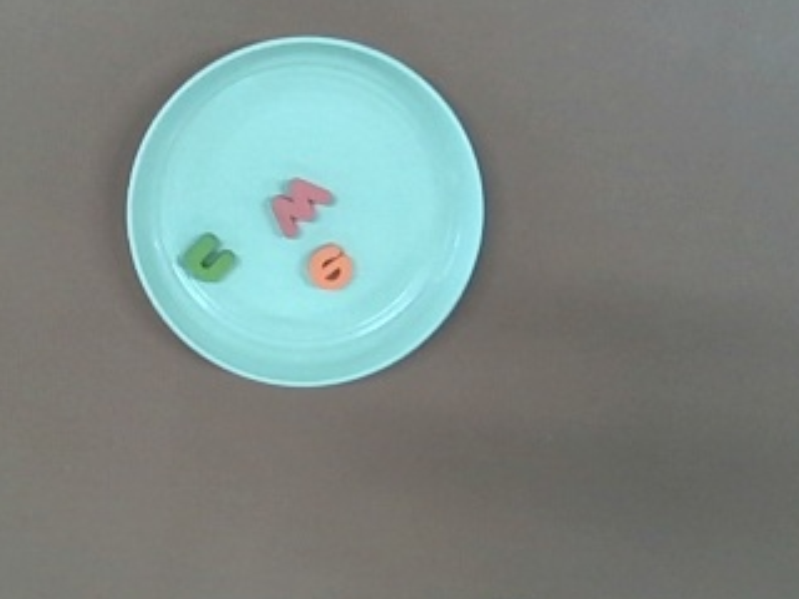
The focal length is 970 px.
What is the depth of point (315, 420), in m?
0.595
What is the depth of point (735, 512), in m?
0.608
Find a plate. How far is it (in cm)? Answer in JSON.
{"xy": [325, 113], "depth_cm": 54.3}
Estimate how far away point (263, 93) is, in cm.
54.0
